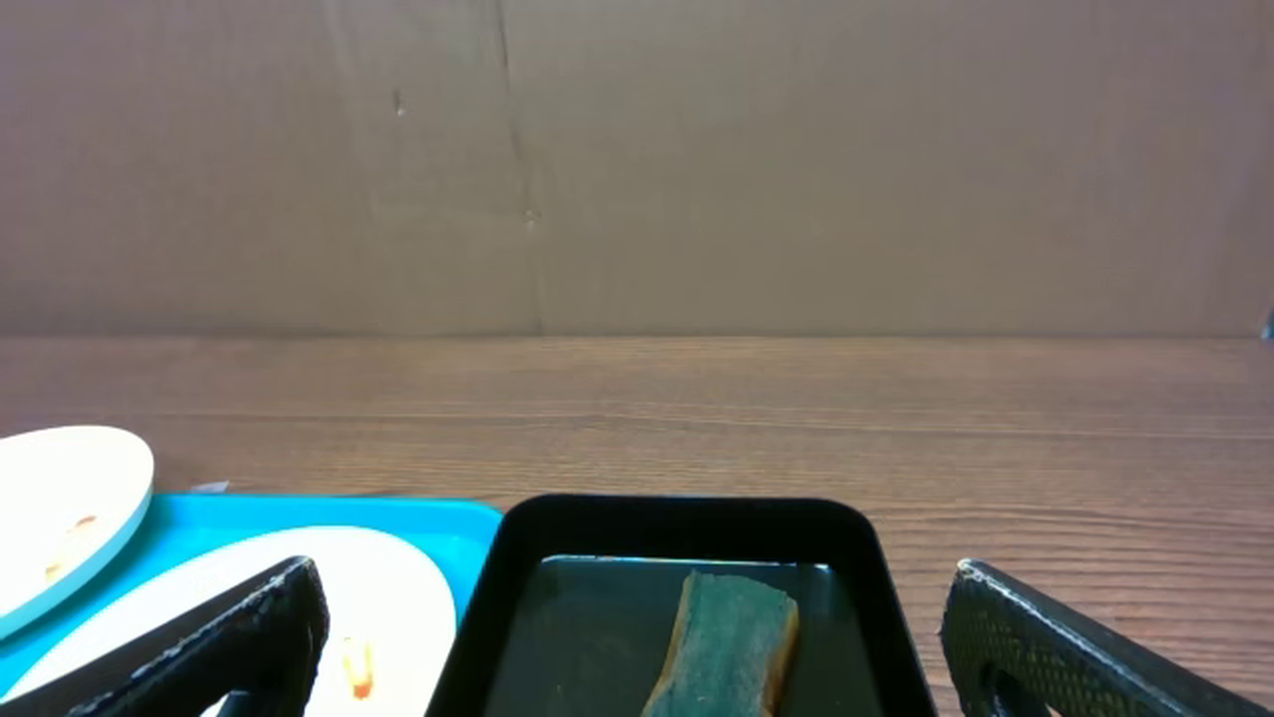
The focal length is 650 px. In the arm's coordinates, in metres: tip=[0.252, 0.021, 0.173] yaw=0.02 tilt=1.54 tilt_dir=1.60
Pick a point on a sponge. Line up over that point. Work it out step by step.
Sponge: pixel (721, 638)
Spot straight below the gripper: below the picture
Error right in the picture: about 0.030 m
Error up in the picture: about 0.126 m
Picture right, in the arm's axes = (cos(yaw), sin(yaw)) = (cos(0.02), sin(0.02)) = (1.000, 0.020)
Picture up, in the arm's axes = (-sin(yaw), cos(yaw)) = (-0.020, 1.000)
Move = error right * picture right + error up * picture up = 0.030 * (1.000, 0.020) + 0.126 * (-0.020, 1.000) = (0.027, 0.127) m
New position = tip + move = (0.252, 0.021) + (0.027, 0.127) = (0.279, 0.148) m
Length of the move = sqrt(0.027^2 + 0.127^2) = 0.130 m
Lined up to begin with (within 0.02 m)? 0.130 >= 0.02, so no
